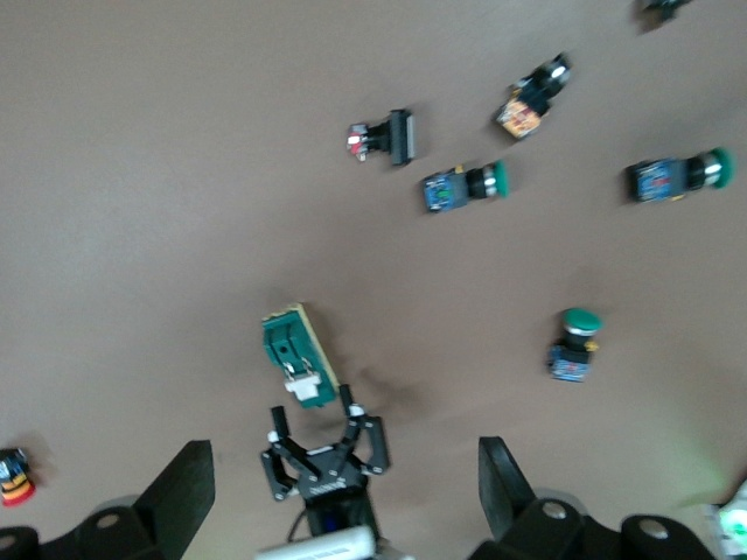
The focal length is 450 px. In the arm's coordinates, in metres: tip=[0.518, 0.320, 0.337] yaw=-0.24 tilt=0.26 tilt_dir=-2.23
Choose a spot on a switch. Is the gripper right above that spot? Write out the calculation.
Switch: pixel (299, 349)
Where the gripper would land: (396, 228)
Gap right in the image ~ -0.101 m
Gap up in the image ~ -0.122 m
Image right, in the arm's axes = (cos(yaw), sin(yaw)) = (cos(-0.24), sin(-0.24)) = (0.971, -0.238)
Image up, in the arm's axes = (-sin(yaw), cos(yaw)) = (0.238, 0.971)
Move = gap right * image right + gap up * image up = -0.101 * (0.971, -0.238) + (-0.122) * (0.238, 0.971) = (-0.127, -0.094) m
Target = tip + move = (0.518, 0.320) + (-0.127, -0.094) = (0.391, 0.226) m
Distance to move = sqrt((-0.127)**2 + (-0.094)**2) = 0.158 m
Lined up (within 0.02 m)? 0.158 >= 0.02, so no
